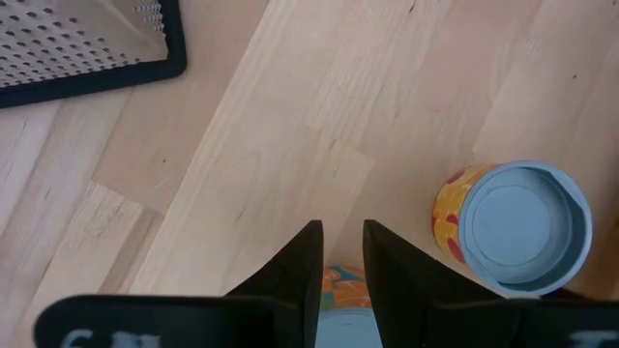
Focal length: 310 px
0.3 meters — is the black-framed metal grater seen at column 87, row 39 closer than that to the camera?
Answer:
Yes.
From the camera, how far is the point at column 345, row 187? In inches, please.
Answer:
7.0 inches.
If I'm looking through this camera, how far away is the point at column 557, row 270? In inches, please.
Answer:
6.0 inches.
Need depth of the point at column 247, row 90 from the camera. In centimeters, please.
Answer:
17.7 centimeters.
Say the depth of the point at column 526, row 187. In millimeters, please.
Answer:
154 millimeters.
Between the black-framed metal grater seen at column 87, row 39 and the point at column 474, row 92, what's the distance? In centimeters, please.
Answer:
19.5 centimeters.
